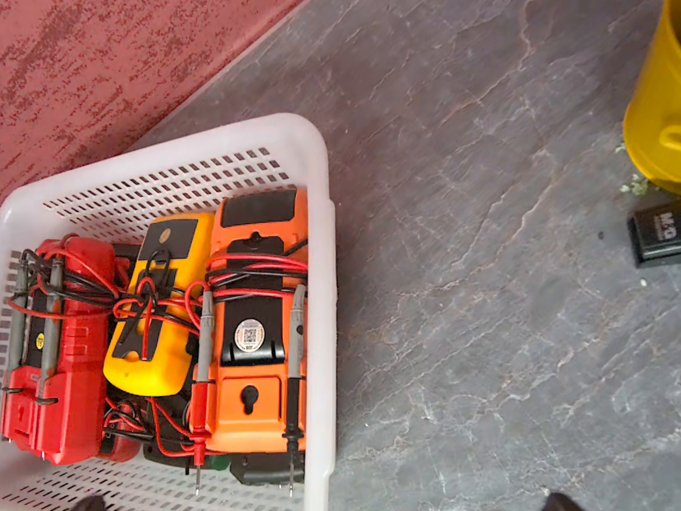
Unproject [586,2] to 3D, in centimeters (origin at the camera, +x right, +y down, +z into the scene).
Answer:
(17.5, -16.8, 33.1)

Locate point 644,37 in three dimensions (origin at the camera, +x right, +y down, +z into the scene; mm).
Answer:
(202, -135, 310)

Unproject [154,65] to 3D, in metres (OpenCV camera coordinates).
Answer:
(-0.199, -0.187, 0.464)

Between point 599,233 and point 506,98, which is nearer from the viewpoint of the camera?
point 599,233

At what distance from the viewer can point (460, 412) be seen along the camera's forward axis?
0.304 m

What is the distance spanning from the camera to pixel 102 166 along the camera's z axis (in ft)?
1.151

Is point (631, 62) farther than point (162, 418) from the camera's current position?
No

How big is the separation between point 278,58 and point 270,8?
0.215 feet

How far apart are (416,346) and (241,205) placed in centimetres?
16.2

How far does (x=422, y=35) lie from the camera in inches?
14.93

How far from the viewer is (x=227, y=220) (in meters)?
0.319

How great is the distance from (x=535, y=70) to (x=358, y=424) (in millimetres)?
277

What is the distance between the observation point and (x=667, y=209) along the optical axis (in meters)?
0.254

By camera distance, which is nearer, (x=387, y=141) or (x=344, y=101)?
(x=387, y=141)

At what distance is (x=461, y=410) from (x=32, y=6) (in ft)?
1.517

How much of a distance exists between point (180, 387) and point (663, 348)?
1.053ft

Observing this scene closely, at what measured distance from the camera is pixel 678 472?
25.3cm

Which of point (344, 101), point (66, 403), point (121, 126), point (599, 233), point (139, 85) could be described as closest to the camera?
point (599, 233)

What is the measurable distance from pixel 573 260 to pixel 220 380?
9.55 inches

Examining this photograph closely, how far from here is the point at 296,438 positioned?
25.2cm

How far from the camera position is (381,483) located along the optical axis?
1.032ft

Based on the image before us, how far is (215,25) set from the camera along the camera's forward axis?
456mm

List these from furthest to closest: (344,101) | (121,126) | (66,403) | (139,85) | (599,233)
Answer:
(121,126) > (139,85) > (344,101) > (66,403) > (599,233)
